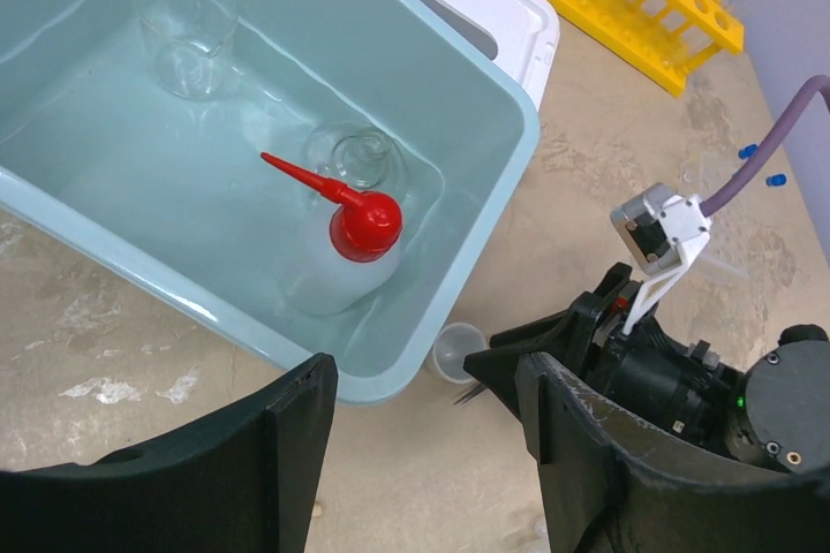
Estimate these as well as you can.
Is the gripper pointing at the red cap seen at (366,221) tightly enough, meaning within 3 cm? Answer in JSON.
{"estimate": false}

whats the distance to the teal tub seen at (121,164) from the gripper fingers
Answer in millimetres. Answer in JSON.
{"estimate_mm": 301}

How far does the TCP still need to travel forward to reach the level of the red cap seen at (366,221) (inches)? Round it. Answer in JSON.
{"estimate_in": 4}

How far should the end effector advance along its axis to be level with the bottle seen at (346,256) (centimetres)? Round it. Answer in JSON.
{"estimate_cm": 11}

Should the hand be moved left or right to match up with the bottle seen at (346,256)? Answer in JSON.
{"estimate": "left"}

